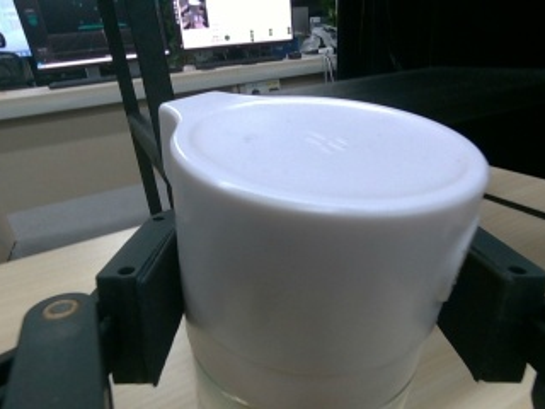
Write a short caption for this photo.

A robot gripper holds a container with a large white lid above a wooden table, with computer screens in the background.

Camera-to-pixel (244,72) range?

153.1 centimetres

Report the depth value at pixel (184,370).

23.1 centimetres

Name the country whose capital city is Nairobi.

Kenya

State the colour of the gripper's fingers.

Black

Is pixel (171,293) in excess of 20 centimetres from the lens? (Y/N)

N

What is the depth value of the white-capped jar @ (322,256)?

5.3 centimetres

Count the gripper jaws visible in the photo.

Two

